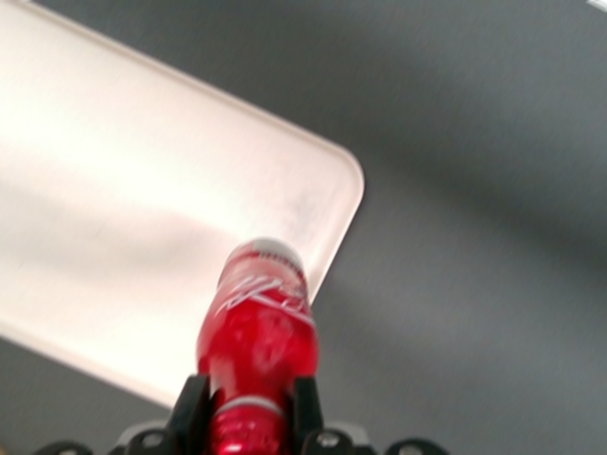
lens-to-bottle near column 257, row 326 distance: 15.7 cm
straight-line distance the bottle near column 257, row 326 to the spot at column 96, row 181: 29.4 cm
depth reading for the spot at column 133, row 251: 40.2 cm
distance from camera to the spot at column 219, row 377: 14.3 cm
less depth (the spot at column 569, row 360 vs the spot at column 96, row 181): the spot at column 96, row 181
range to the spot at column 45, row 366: 40.5 cm
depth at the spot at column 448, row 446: 45.0 cm
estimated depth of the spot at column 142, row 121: 39.3 cm
